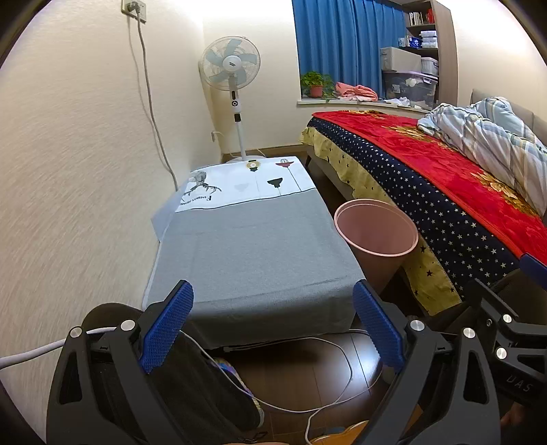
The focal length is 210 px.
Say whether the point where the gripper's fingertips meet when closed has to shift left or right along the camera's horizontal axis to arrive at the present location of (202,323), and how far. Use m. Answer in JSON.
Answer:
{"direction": "left", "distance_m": 0.147}

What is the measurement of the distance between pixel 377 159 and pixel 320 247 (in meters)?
0.421

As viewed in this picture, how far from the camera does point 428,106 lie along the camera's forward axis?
5.835 feet

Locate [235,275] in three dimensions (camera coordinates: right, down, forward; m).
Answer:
(-0.082, 0.110, 0.431)

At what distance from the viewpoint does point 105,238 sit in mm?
293

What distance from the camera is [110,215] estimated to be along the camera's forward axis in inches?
12.56

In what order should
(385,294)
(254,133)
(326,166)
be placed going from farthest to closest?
1. (254,133)
2. (326,166)
3. (385,294)

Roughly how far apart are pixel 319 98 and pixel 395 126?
112.7cm

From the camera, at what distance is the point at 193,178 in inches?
33.23

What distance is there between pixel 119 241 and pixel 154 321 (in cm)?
37.5

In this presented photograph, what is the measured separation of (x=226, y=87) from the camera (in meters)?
1.315

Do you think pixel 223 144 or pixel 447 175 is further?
pixel 223 144

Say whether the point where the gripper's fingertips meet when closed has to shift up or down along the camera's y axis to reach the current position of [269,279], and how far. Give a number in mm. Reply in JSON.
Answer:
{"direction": "down", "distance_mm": 79}

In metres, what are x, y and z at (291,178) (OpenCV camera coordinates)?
(0.062, -0.162, 0.753)

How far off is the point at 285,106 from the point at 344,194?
1.165 m

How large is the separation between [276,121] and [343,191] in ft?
3.698

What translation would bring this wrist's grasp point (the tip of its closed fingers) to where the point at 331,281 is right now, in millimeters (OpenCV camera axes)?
(112, 80, 265)

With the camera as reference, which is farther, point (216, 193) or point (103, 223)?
point (216, 193)

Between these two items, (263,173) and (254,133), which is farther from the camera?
(254,133)

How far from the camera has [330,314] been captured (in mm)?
404

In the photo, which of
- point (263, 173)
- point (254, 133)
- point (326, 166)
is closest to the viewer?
point (263, 173)

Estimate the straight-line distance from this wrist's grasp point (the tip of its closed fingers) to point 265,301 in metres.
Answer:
0.269

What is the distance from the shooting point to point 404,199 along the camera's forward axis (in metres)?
0.547

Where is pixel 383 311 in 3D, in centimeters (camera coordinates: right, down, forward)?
(4.7, 3.8, 7.7)

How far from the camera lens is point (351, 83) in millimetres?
2085

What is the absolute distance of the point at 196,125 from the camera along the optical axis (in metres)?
1.044

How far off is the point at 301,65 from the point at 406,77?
1276mm
